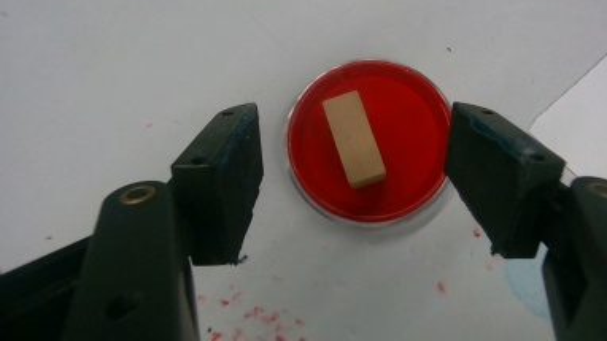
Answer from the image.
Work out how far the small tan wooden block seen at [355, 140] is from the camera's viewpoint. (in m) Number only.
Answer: 0.134
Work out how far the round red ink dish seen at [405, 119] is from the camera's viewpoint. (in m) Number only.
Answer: 0.158
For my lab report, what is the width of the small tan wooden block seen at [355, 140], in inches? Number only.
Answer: 0.6
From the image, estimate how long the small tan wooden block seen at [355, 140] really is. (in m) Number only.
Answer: 0.037
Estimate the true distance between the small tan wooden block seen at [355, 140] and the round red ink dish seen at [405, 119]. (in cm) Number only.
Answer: 3.6
